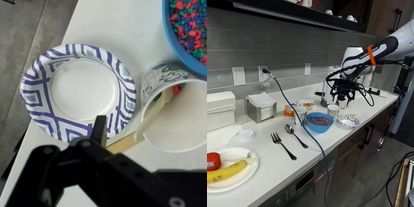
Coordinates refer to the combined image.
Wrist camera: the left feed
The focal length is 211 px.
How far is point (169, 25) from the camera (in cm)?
23.4
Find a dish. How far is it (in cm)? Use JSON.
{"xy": [84, 89], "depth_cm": 31.6}
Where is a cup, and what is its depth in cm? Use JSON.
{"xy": [191, 121], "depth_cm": 26.9}
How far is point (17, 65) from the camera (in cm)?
115.8
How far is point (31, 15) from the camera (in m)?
1.05
